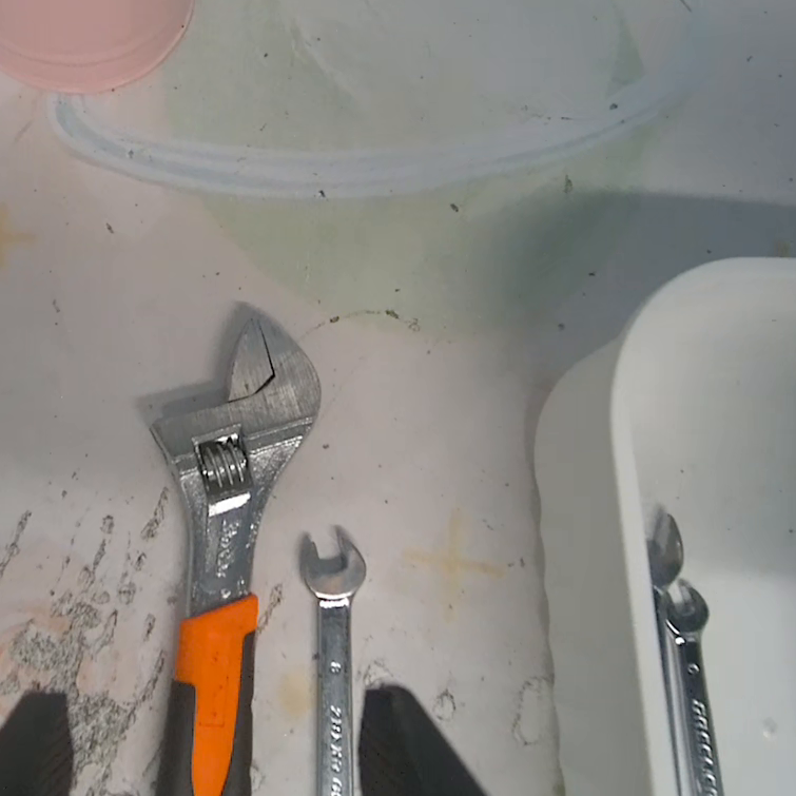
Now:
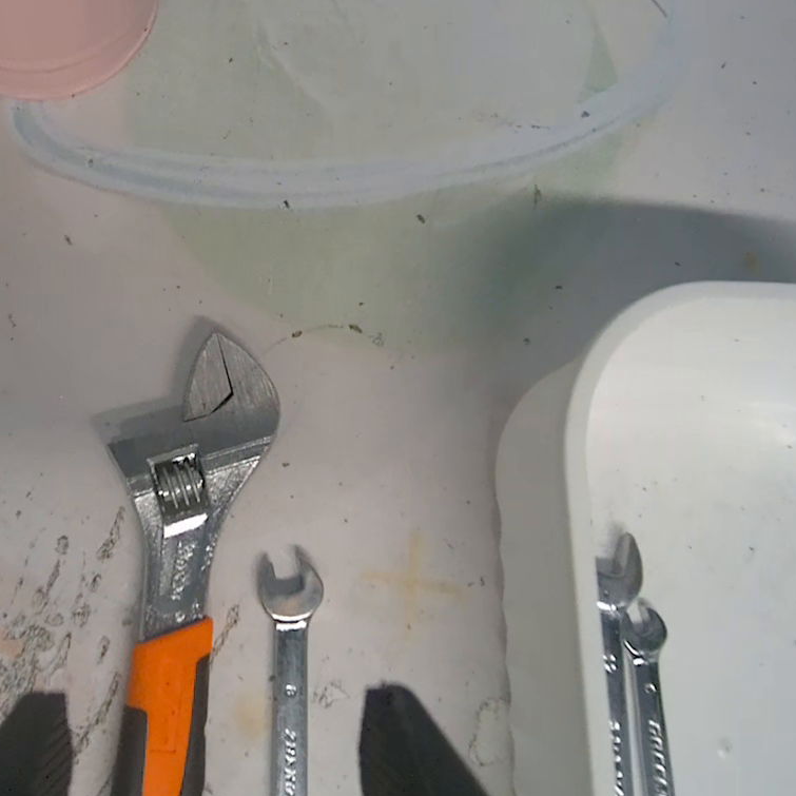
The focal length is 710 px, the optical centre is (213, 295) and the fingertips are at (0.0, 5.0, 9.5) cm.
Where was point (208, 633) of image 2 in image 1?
[253, 610]
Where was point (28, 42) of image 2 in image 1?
[73, 35]
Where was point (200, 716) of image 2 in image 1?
[247, 691]
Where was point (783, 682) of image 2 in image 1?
out of view
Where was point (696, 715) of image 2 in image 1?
[740, 696]
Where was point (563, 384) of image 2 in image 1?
[603, 363]
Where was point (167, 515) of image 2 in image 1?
[211, 494]
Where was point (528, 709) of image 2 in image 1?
[573, 687]
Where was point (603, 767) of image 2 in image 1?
[659, 741]
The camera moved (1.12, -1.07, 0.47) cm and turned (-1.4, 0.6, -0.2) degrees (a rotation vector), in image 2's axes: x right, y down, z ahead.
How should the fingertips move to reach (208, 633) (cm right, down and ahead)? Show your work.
Match in image 1: (253, 610)
Lens distortion: small
Without the rotation = (253, 610) rotated by (1.4, -0.6, 0.2) degrees = (244, 589)
Disparity in y = 589 - 633 = -44 px
Pixels from centre = 589 - 295 = 294 px
Depth = (focal length * move down - pixels from centre * move ahead) / disparity = (710 * (-1.07) - 294 * 0.47) / (-44) = (-759.7 - 138.18) / (-44) = -897.88 / (-44) = 20.4 cm
Right of the camera ~ -0.1 cm
Down from the camera ~ 9.0 cm
Offset = (right, down, depth) - fingertips = (-0.1, 9.0, 20.4) - (0.0, 5.0, 9.5) = (-0.1, 4.0, 10.9) cm
Between the fingers? no
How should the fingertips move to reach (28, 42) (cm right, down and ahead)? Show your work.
Match in image 1: (73, 35)
Lens distortion: small
Without the rotation = (73, 35) rotated by (1.4, -0.6, 0.2) degrees = (65, 14)
Disparity in x = 65 - 28 = 37 px
Pixels from centre = 65 - 213 = -148 px
Depth = (focal length * move right - pixels from centre * move ahead) / disparity = (710 * 1.12 - (-148) * 0.47) / 37 = (795.2 - (-69.56)) / 37 = 864.76 / 37 = 23.4 cm
Right of the camera ~ -6.1 cm
Down from the camera ~ -7.8 cm
Offset = (right, down, depth) - fingertips = (-6.1, -7.8, 23.4) - (0.0, 5.0, 9.5) = (-6.1, -12.8, 13.9) cm
Between the fingers? no
